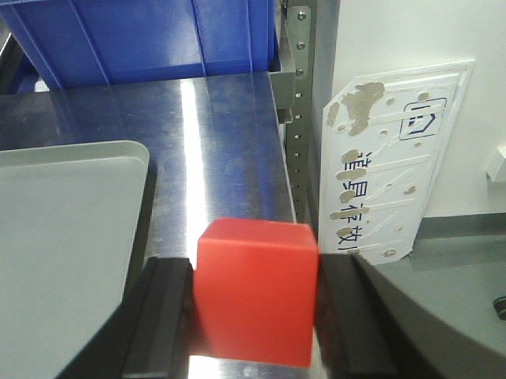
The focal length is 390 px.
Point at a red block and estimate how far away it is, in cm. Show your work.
Location: (255, 282)
Edges: (249, 360), (259, 220)
Span in the image = sqrt((259 - 249)^2 + (360 - 220)^2) = 140 px
True span ≈ 3.6 cm
Distance = focal length * true span / span in the image = 390 * 3.6 / 140 = 10.0 cm
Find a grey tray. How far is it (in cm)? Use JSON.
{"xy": [71, 199], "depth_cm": 37.2}
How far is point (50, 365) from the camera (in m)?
0.27
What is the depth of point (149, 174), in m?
0.40
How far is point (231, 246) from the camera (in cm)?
9.6
